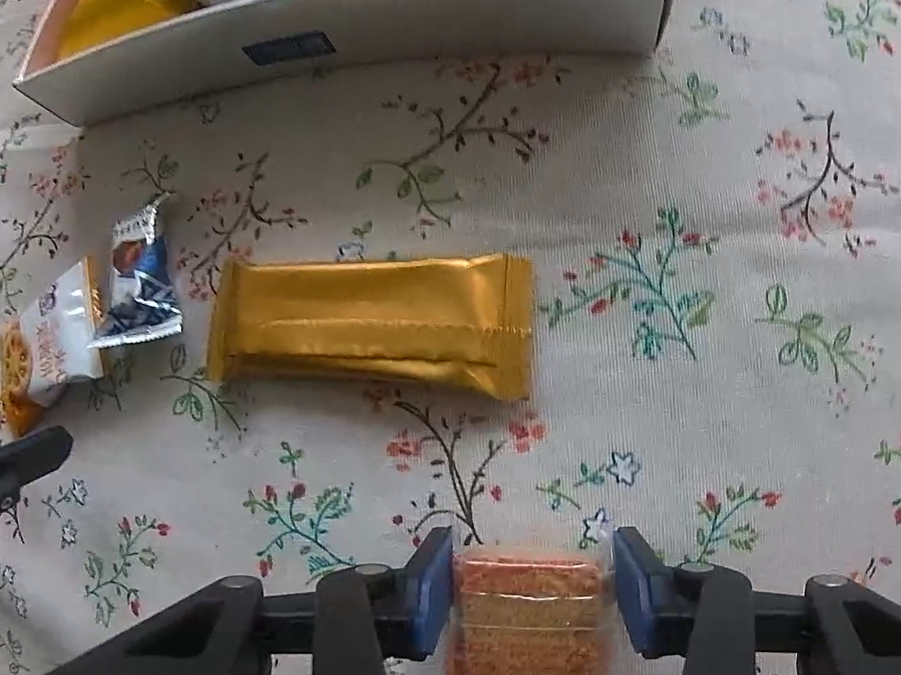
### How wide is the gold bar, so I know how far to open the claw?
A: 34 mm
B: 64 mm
A

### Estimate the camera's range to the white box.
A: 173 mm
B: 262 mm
A

